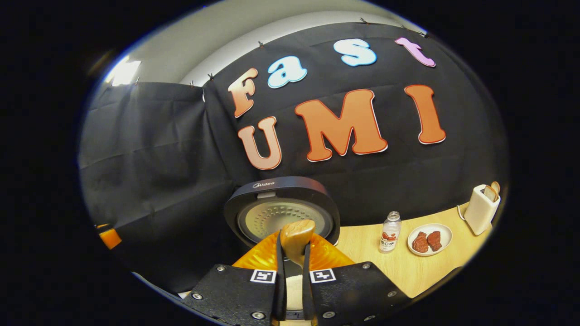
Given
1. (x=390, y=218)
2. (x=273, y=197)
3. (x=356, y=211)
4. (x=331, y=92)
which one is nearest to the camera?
(x=273, y=197)

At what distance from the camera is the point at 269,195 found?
217 mm

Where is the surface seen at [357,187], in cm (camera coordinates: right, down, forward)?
(28.7, 10.4, 57.9)

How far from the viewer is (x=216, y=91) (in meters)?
0.852

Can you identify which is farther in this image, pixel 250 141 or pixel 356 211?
pixel 250 141

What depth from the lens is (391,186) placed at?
0.505 meters

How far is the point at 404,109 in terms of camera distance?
40.9 centimetres

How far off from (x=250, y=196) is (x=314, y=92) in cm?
57.2

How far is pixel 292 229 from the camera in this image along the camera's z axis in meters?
0.109

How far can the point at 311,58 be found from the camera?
518mm

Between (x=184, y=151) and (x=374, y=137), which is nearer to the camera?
(x=374, y=137)

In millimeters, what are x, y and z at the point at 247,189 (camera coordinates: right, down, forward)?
(-72, 44, 225)

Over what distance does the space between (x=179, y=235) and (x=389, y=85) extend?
4.180 ft

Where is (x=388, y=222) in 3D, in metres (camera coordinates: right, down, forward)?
(0.284, 0.190, 0.327)

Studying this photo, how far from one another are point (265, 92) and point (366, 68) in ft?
1.725

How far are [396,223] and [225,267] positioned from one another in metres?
0.436

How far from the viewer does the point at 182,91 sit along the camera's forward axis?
27.66 inches

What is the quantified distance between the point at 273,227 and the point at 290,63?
2.630ft

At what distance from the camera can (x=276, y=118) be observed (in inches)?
26.80

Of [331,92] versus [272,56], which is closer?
[331,92]

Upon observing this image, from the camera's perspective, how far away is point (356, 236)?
0.495m

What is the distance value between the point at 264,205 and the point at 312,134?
0.458 metres

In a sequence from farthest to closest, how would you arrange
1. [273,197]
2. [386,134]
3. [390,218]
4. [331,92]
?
[331,92] > [386,134] > [390,218] > [273,197]
